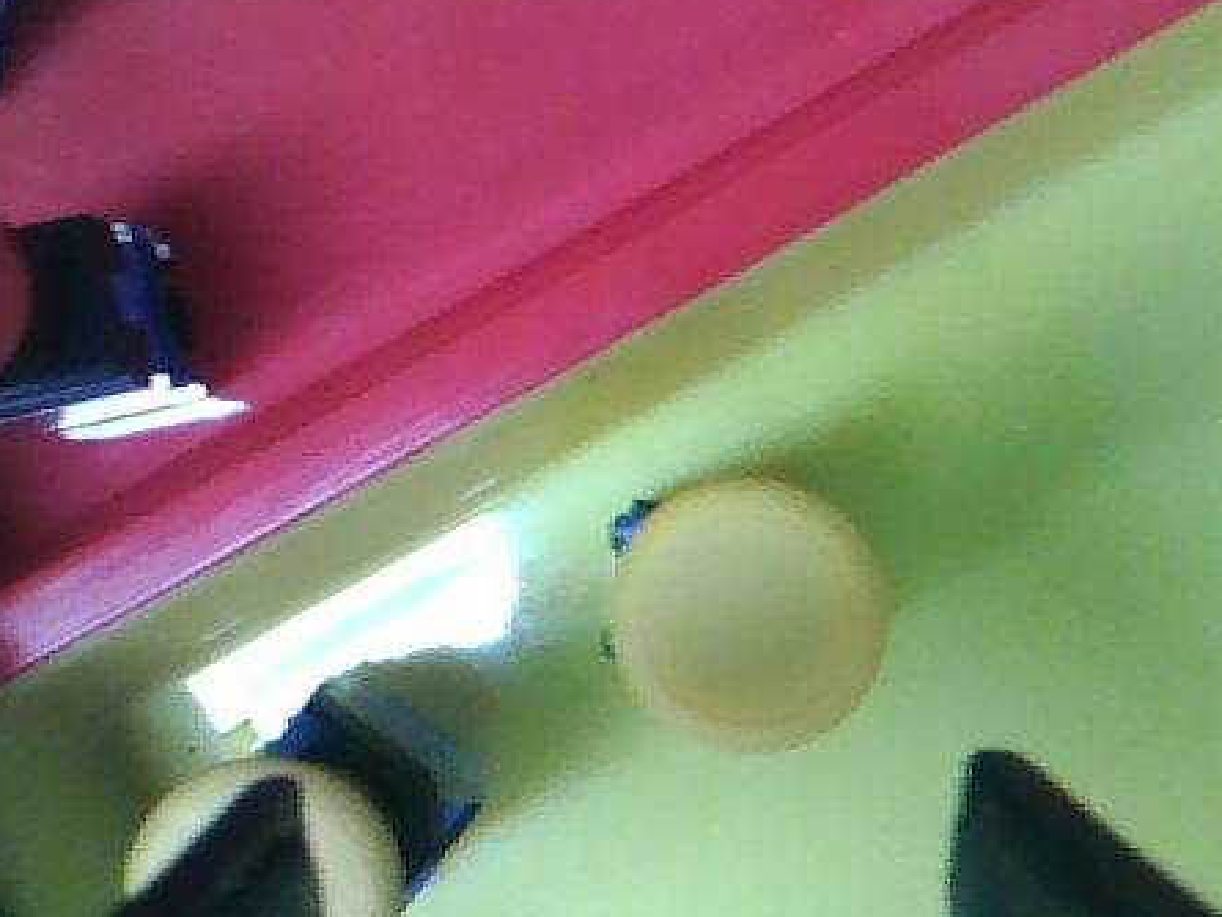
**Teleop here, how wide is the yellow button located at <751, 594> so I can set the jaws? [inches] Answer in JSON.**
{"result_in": 1.5}

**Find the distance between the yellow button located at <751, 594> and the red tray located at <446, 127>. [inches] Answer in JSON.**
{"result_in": 5.0}

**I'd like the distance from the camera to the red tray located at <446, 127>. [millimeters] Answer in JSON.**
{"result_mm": 263}

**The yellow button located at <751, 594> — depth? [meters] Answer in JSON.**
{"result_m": 0.189}

